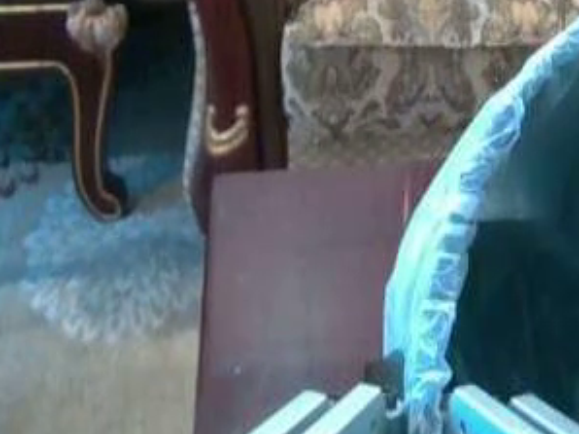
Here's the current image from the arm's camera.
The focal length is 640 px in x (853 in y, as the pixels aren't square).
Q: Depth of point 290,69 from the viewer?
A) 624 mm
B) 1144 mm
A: B
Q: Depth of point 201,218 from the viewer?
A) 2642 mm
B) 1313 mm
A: B
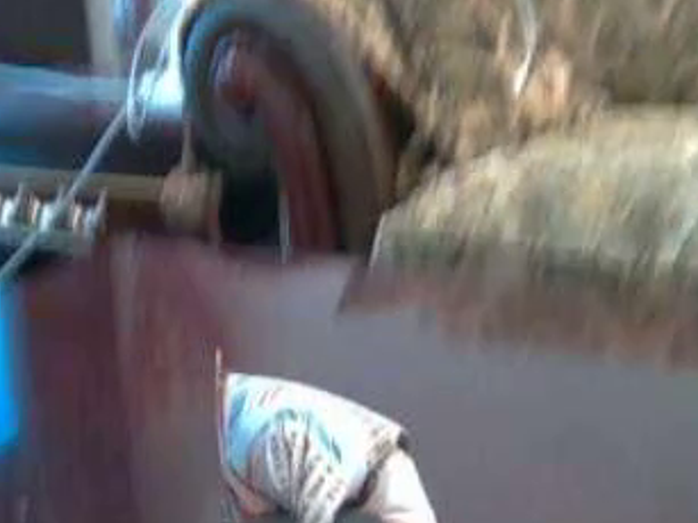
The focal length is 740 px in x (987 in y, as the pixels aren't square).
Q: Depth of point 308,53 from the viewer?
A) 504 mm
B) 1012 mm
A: B
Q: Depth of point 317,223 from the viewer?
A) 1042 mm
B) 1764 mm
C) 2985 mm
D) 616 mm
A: A
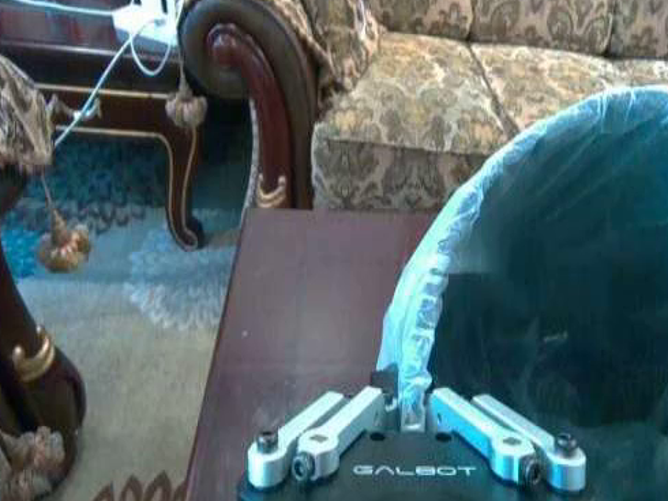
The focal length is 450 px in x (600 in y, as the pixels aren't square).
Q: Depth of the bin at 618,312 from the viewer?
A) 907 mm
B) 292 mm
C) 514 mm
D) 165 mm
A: B
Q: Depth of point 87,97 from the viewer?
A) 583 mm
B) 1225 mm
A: B
